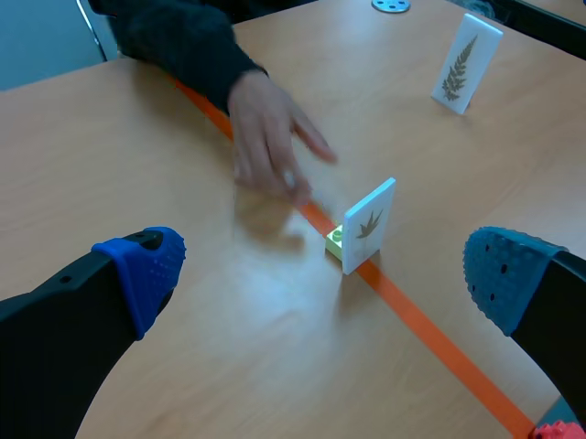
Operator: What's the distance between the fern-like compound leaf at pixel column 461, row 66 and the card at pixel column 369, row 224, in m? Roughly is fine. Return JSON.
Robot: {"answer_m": 0.30}
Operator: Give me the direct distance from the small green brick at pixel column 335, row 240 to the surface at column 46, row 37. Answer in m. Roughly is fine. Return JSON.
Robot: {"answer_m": 0.95}
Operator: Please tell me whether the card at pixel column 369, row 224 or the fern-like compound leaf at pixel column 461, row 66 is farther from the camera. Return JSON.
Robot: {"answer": "fern-like compound leaf"}
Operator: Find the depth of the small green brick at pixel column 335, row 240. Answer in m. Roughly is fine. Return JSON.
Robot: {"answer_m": 0.34}
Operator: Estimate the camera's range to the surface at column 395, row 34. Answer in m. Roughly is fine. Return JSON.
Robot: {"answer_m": 0.63}
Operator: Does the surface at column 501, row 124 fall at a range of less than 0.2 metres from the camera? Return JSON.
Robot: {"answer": false}
